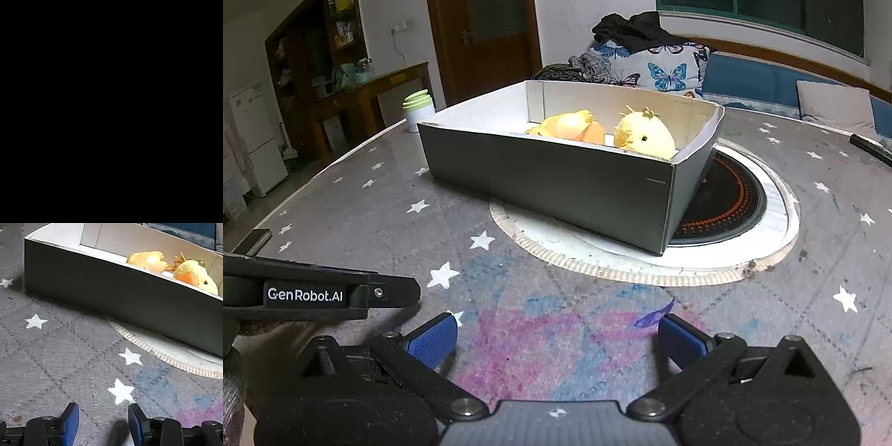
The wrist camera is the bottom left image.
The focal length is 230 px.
What's the range from the camera to the orange underside at pixel <148, 260>?
=> 29.7 centimeters
Along the viewing direction, how far away is the spot at <58, 227>?
=> 30.3 centimeters
What's the range from the camera to the spot at <20, 418>?
=> 15.6 centimeters
Let me know the depth of the spot at <50, 373>.
=> 19.4 centimeters
For the spot at <88, 269> and the spot at <134, 232>, which is farther from the camera?
=> The spot at <134, 232>
